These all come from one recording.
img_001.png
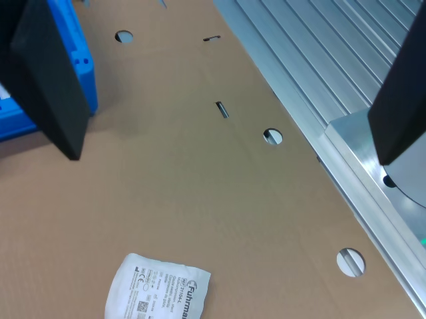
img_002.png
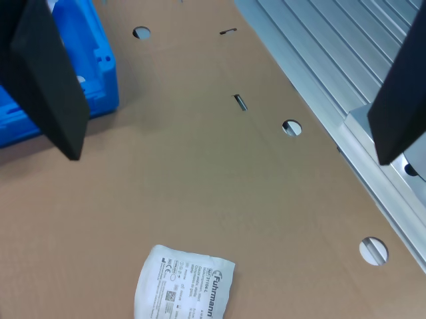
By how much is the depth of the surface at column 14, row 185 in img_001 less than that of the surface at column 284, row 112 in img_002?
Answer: 9.4 cm
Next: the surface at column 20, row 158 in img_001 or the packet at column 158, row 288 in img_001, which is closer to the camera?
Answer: the packet at column 158, row 288 in img_001
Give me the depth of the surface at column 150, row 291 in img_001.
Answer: about 36.6 cm
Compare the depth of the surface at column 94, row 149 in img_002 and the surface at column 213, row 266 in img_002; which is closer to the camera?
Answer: the surface at column 213, row 266 in img_002
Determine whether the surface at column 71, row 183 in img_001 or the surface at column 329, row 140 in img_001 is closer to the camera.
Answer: the surface at column 71, row 183 in img_001
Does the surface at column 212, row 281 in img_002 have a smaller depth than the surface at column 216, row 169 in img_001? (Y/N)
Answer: Y
